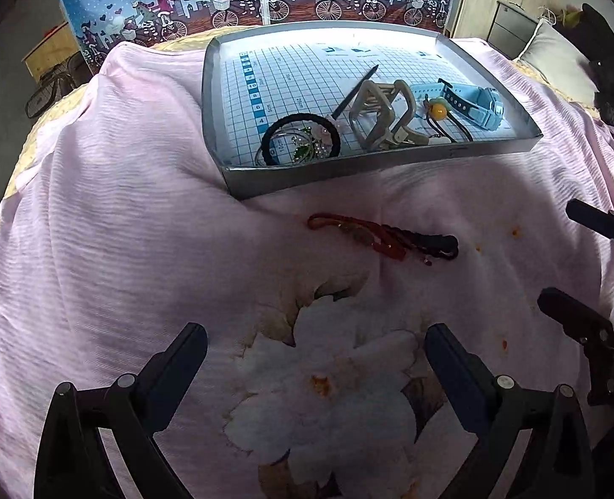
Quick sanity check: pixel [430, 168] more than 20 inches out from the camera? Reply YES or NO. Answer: NO.
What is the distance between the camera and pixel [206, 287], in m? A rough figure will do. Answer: 0.13 metres.
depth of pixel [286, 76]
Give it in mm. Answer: 228 millimetres.
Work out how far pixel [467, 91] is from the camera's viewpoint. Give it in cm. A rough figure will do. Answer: 21 centimetres.
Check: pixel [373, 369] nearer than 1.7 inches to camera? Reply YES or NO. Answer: NO.
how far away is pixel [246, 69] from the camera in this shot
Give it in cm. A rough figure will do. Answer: 24 centimetres.
